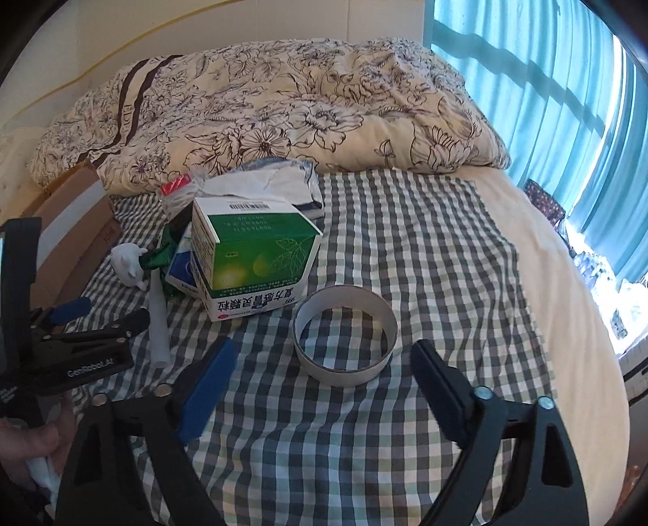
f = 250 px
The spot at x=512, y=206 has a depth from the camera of 332 mm.
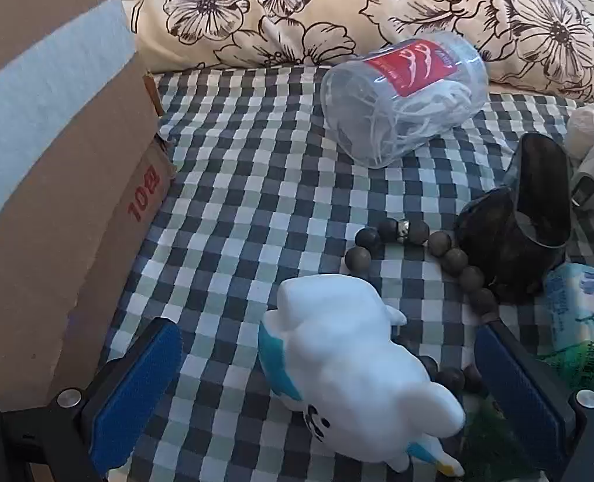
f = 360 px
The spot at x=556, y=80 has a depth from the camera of 206 mm.
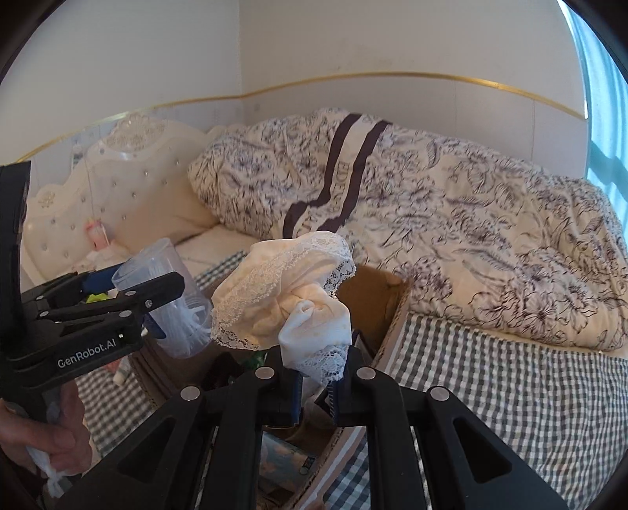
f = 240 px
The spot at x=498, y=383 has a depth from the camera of 260 mm.
